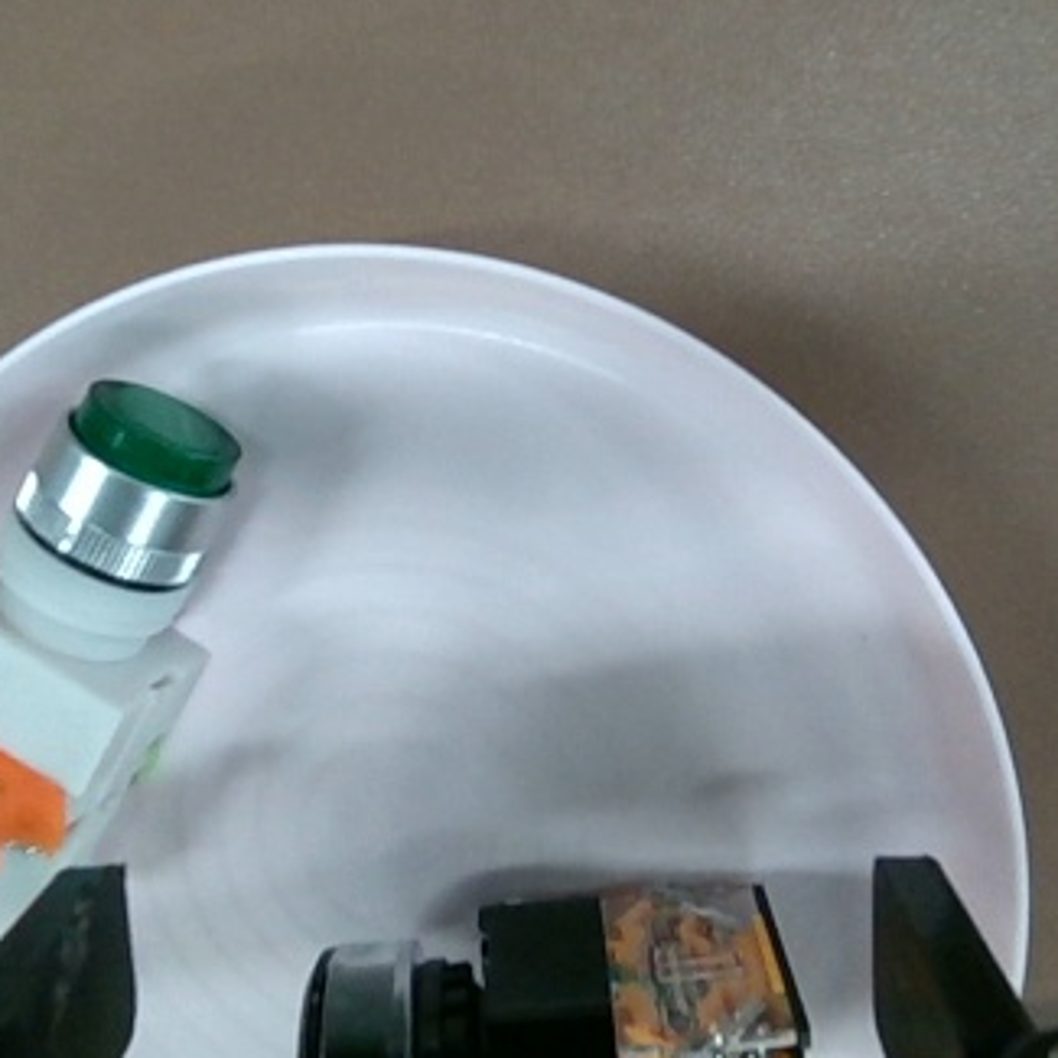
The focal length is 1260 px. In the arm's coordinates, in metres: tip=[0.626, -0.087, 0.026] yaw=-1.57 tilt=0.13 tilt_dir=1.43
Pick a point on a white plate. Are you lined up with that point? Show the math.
White plate: pixel (558, 616)
Spot straight below the gripper: (537, 789)
Gap right in the picture ~ 0.004 m
Gap up in the picture ~ 0.028 m
Picture right, in the arm's axes = (cos(yaw), sin(yaw)) = (cos(-1.57), sin(-1.57)) = (0.001, -1.000)
Picture up, in the arm's axes = (-sin(yaw), cos(yaw)) = (1.000, 0.001)
Move = gap right * picture right + gap up * picture up = 0.004 * (0.001, -1.000) + 0.028 * (1.000, 0.001) = (0.028, -0.004) m
New position = tip + move = (0.626, -0.087) + (0.028, -0.004) = (0.654, -0.091) m
Length of the move = sqrt(0.028**2 + (-0.004)**2) = 0.028 m
Lined up (within 0.02 m)? 0.028 >= 0.02, so no
